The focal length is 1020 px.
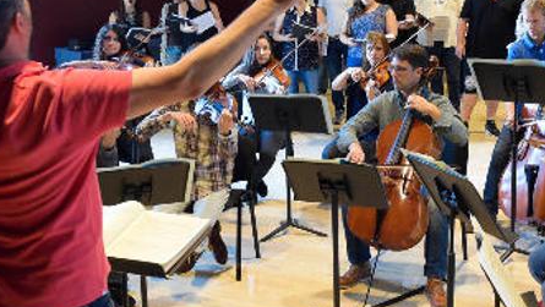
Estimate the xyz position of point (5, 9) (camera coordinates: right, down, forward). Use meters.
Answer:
(-0.53, -0.29, 2.05)

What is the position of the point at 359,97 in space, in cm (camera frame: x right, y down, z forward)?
(80, -52, 933)

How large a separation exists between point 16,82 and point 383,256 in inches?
186

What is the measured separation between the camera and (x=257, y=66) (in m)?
7.52

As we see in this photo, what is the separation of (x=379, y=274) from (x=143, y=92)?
14.4 ft

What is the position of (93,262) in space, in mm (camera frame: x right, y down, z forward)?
(-396, 242, 2258)

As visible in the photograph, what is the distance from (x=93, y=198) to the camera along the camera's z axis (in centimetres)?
225

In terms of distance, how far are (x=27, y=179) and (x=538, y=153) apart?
4385mm

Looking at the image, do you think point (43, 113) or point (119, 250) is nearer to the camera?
point (43, 113)

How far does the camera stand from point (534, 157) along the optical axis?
5980 mm

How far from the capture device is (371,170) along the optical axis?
484 centimetres

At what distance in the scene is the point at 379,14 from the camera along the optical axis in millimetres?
9426

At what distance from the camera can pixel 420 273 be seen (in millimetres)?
6196

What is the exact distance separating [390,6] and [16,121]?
8.08m

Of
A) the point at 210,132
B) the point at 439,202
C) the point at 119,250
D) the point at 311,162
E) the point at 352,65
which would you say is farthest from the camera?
the point at 352,65

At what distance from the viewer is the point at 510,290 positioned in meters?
3.25

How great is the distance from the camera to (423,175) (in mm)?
4239

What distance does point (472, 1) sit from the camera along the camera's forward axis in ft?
32.7

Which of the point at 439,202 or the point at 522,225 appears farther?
the point at 522,225

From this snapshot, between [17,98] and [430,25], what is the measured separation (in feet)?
27.0

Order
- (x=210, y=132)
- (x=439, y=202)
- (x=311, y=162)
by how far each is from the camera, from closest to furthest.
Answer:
1. (x=439, y=202)
2. (x=311, y=162)
3. (x=210, y=132)

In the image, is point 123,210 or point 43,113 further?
point 123,210

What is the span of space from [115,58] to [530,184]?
125 inches
